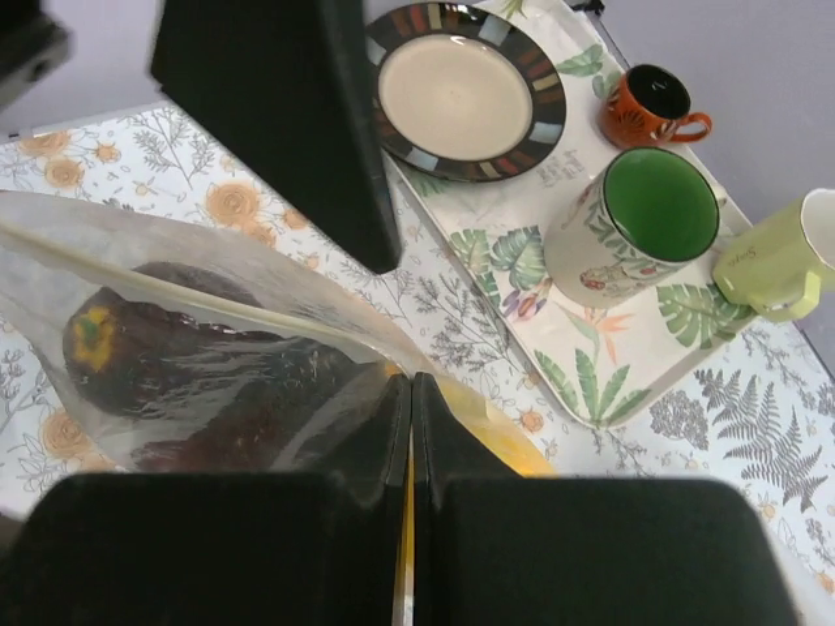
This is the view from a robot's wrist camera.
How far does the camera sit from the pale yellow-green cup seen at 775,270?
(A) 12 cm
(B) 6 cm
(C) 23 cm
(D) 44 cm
(D) 44 cm
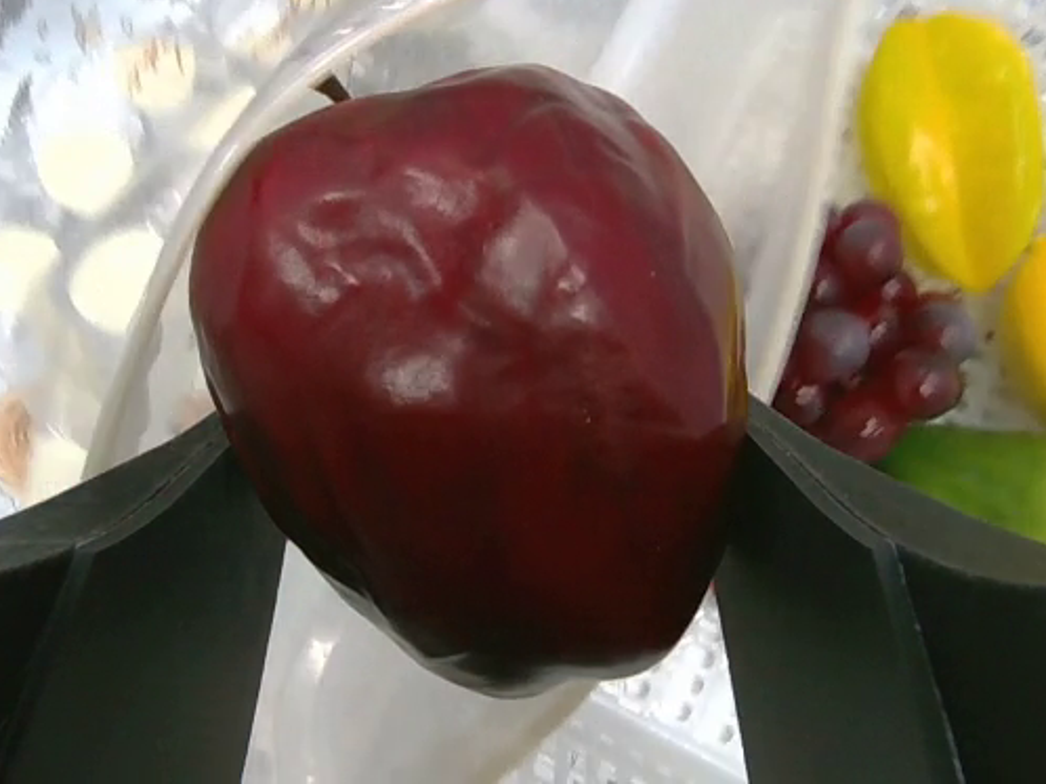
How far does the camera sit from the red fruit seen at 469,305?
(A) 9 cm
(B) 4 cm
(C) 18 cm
(A) 9 cm
